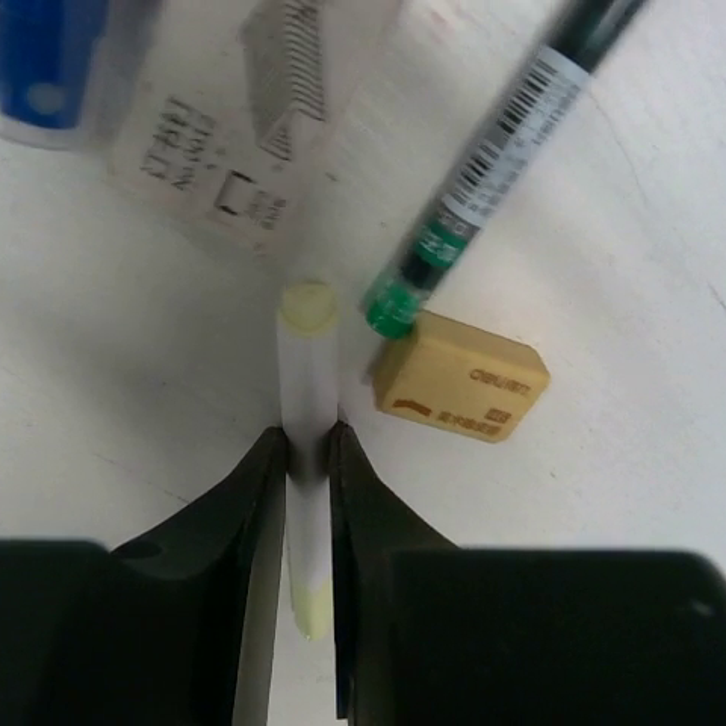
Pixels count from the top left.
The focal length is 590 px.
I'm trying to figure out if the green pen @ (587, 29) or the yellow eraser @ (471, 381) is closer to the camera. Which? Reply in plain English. When the green pen @ (587, 29) and the yellow eraser @ (471, 381) are compared by distance to the camera, the closer is the green pen.
